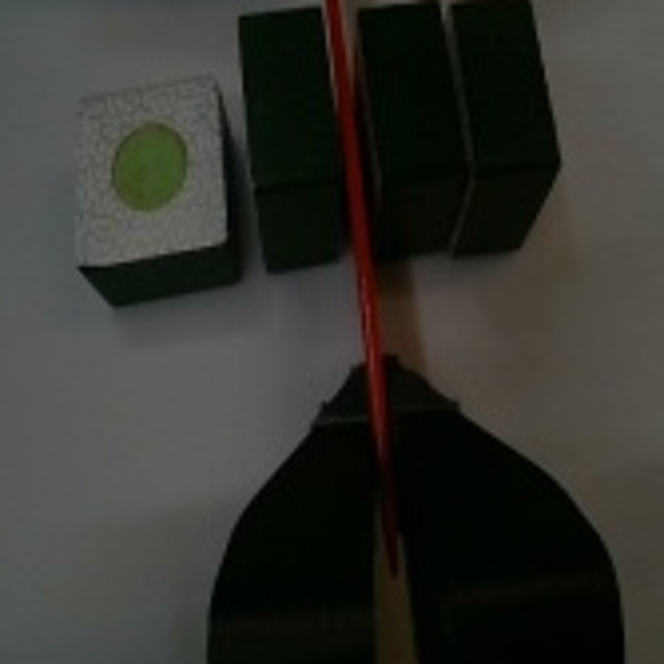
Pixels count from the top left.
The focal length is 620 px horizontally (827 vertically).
Operator: What depth would a depth sensor at the camera report for the sushi roll located at column 399, row 141?
Robot: Roughly 12.2 cm.
Operator: Compare the spot at column 216, row 634 with the spot at column 614, row 320: which one is closer to the camera?
Robot: The spot at column 216, row 634.
Operator: The spot at column 216, row 634 is how far from the sushi roll located at column 399, row 141?
Robot: Roughly 7.9 cm.
Operator: The spot at column 614, row 320 is how far from the spot at column 37, row 483?
Robot: Roughly 14.1 cm.
Operator: Distance, the spot at column 566, row 69 to the spot at column 45, row 439?
Robot: Roughly 15.2 cm.
Operator: Depth reading at the spot at column 45, row 439?
Robot: Roughly 14.6 cm.
Operator: Along the viewing direction, how far away is the spot at column 387, row 351?
Robot: Roughly 15.0 cm.
